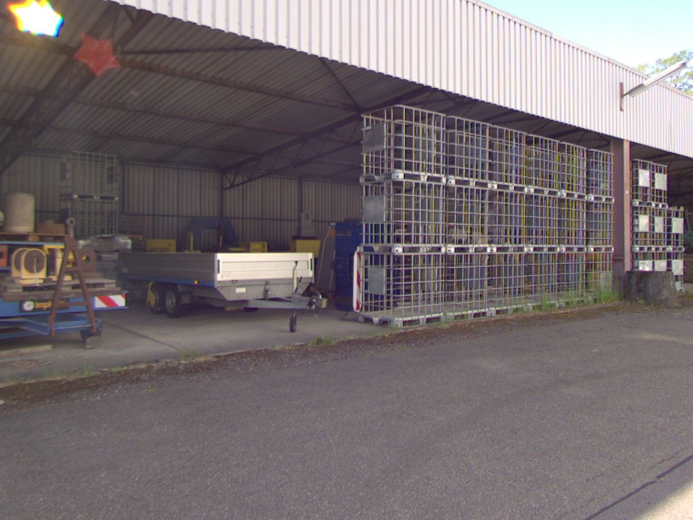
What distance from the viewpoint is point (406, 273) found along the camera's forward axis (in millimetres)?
11321

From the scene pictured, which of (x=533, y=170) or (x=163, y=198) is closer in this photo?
(x=533, y=170)

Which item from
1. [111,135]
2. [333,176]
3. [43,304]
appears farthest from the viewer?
[333,176]

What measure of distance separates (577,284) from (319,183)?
13.8 m

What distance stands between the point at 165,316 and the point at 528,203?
7995 mm

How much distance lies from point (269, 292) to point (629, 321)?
6.43 metres

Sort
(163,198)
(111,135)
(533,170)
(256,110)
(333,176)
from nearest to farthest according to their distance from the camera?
(533,170)
(256,110)
(111,135)
(163,198)
(333,176)

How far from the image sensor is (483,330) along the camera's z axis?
9.23 meters

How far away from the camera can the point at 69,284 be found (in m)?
7.13

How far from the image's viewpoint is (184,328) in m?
8.99

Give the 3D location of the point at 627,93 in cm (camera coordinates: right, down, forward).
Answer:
(691, -393, 1394)

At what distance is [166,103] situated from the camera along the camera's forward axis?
15.1 meters

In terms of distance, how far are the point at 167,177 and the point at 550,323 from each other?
15.8 meters

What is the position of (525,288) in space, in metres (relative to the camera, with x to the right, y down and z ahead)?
(3.51, 0.54, 11.37)

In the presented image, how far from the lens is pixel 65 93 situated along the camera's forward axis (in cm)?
1183

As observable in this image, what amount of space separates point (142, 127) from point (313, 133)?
16.7 ft

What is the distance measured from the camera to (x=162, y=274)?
10.4 metres

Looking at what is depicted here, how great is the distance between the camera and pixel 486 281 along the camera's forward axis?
12401 millimetres

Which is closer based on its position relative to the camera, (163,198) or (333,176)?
(163,198)

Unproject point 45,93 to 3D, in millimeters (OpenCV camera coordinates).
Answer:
(-6827, -3646, 13175)

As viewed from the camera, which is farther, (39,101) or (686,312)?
(39,101)

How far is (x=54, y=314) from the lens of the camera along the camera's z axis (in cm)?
644

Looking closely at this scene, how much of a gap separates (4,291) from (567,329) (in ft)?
26.4
